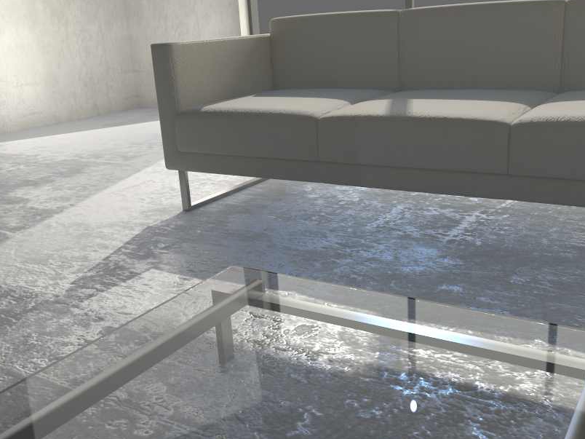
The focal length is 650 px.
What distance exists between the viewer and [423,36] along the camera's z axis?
90.2 inches

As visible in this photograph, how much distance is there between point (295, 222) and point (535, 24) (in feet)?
3.30

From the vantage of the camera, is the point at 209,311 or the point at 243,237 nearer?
the point at 209,311

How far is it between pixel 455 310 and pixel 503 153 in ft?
2.54

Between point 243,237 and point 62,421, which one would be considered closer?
point 62,421

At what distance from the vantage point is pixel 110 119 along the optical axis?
16.3ft

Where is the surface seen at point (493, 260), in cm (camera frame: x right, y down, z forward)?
(53, 11, 170)

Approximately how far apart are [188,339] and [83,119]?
4.52 metres

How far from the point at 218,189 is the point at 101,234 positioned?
2.02ft

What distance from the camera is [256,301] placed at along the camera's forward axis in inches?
42.9

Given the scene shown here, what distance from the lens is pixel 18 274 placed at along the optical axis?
6.02ft

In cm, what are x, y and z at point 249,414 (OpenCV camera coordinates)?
(-5, 23, 77)

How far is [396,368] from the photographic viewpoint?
0.85 m

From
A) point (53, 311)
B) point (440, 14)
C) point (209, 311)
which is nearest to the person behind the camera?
point (209, 311)

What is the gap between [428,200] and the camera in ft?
7.52

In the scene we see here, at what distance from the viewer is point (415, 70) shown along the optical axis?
2.35 m

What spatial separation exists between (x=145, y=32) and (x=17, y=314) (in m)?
4.22

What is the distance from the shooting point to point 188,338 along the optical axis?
97cm

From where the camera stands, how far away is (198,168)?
225cm

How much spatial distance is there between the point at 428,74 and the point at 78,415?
1.87 metres

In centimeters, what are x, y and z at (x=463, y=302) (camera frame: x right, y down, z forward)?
(39, 19, 147)

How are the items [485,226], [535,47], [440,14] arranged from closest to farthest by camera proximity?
[485,226] → [535,47] → [440,14]

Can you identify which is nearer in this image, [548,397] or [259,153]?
[548,397]
